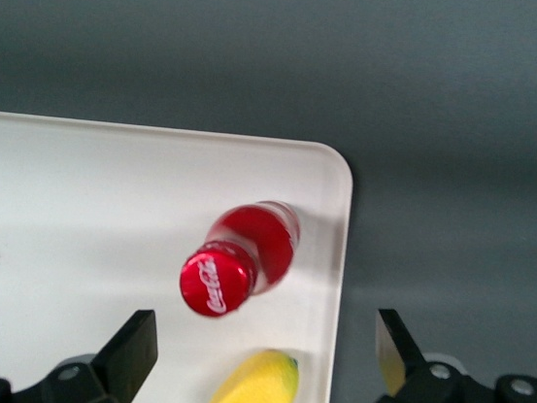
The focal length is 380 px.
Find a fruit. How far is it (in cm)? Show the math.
Pixel: (255, 386)
Endpoints: (221, 385), (298, 385)
Apparent size = 298 - 221 = 77 px
Actual size ≈ 6.0 cm
Distance from the camera = focal length · actual size / apparent size = 380 · 6.0 / 77 = 29.6 cm
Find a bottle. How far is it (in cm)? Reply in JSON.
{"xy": [244, 256], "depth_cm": 15.4}
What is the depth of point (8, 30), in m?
0.335
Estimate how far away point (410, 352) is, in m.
0.105
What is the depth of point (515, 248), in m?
0.316
